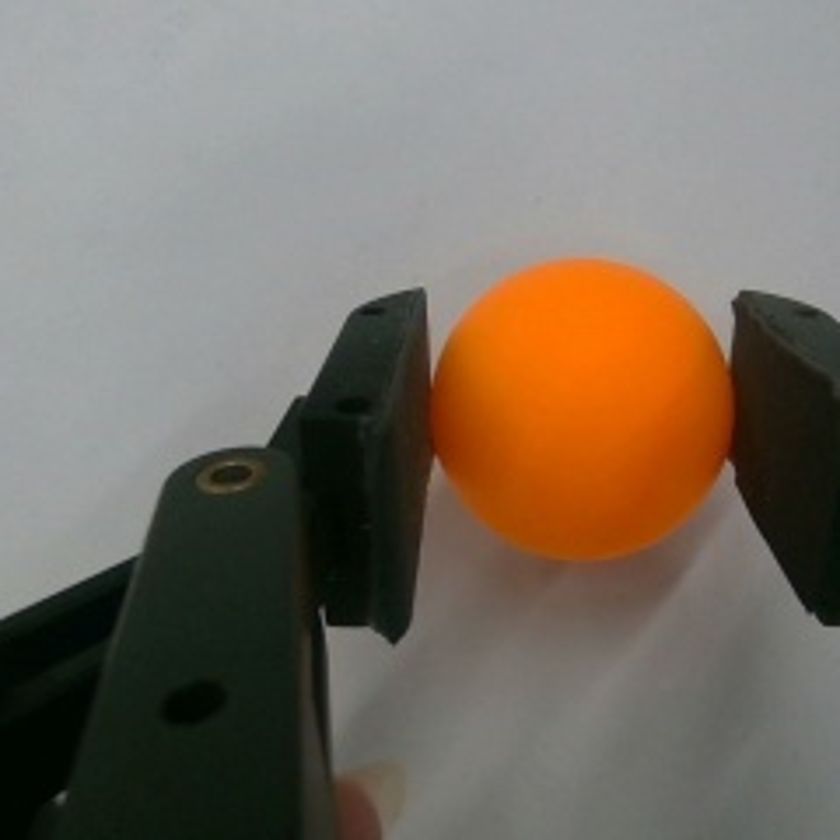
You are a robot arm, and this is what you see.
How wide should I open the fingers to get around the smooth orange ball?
3.7 cm
